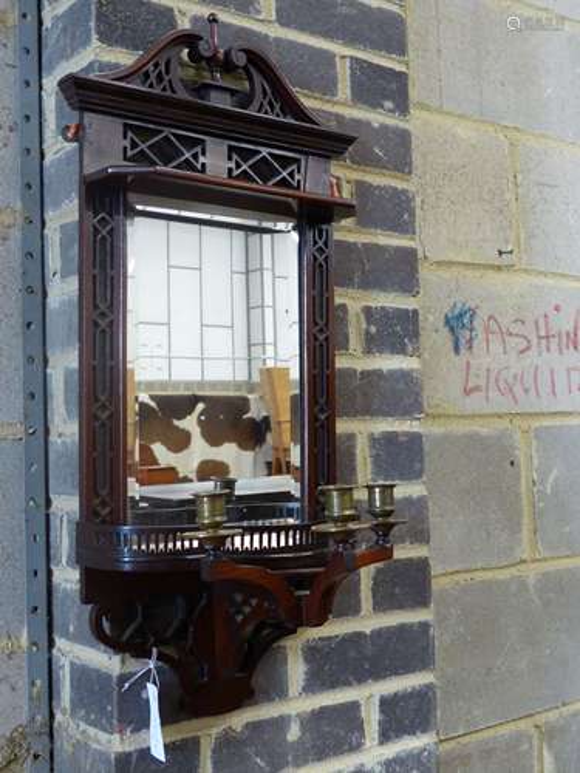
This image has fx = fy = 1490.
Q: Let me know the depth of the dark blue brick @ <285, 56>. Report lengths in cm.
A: Approx. 180.3 centimetres.
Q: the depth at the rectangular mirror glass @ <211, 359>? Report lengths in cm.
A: Approx. 168.9 centimetres.
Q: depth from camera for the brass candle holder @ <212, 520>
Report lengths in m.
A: Approx. 1.524 metres.
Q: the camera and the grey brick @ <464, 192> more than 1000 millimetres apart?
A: Yes.
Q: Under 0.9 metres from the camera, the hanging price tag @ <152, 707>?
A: No.
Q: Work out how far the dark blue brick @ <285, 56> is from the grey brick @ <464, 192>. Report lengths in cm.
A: Approx. 47.2 centimetres.
